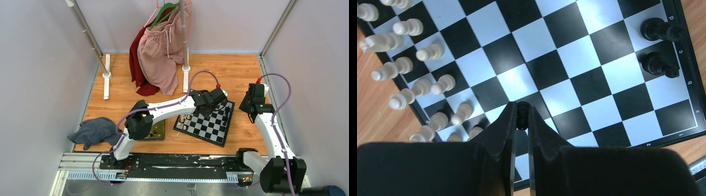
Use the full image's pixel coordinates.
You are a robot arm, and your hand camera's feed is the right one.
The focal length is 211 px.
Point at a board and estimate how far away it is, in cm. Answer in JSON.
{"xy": [567, 55], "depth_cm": 19.7}
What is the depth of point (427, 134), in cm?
19.8
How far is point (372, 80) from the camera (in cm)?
24.9
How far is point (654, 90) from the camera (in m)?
0.198
